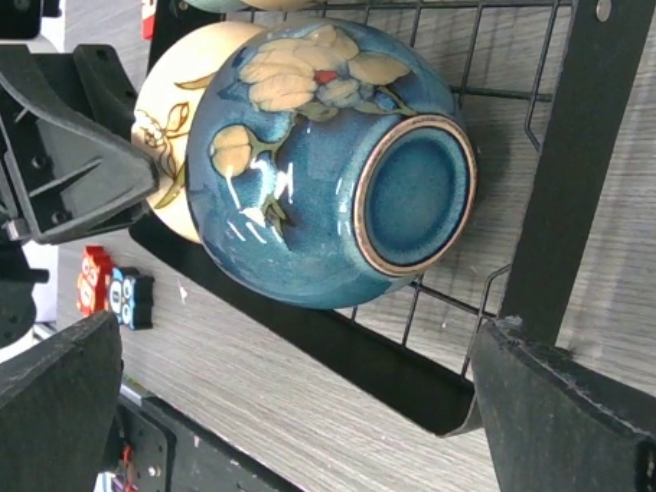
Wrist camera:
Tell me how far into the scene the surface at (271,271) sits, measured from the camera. ~226 mm
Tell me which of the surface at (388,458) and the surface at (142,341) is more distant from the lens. the surface at (142,341)
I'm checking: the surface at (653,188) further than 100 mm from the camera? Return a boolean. true
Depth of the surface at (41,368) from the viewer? ~102 mm
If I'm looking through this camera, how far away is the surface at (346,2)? ~357 mm
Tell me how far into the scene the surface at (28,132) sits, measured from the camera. ~284 mm
